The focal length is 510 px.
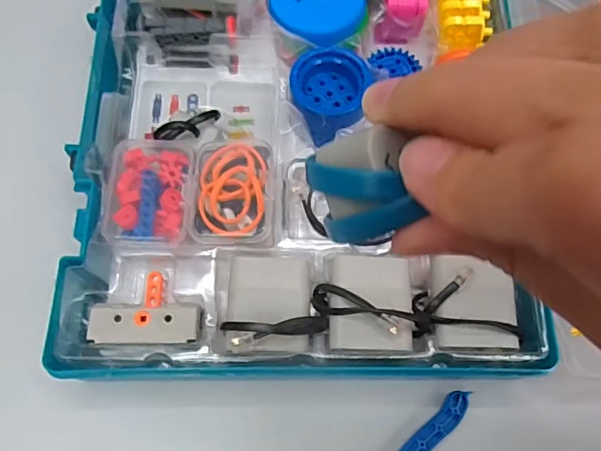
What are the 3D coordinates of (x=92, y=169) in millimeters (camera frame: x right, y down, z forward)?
(-116, -30, 295)

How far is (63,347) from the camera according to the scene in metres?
0.251

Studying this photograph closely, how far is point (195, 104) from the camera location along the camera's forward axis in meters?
0.352

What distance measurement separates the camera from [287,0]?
332mm

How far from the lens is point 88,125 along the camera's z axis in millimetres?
306

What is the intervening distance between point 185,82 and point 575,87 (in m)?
0.309

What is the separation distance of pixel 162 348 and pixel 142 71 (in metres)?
0.189

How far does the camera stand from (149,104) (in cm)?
34.9

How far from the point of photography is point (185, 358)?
254mm

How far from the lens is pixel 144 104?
0.347 metres

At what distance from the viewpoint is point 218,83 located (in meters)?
0.358

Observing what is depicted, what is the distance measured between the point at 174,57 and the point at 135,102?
3.8 centimetres

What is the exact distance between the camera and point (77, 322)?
257mm

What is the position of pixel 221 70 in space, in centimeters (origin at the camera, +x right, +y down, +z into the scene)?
(-5.3, -10.2, 36.1)

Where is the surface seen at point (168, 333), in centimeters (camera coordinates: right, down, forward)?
(-6.6, 5.6, 25.6)
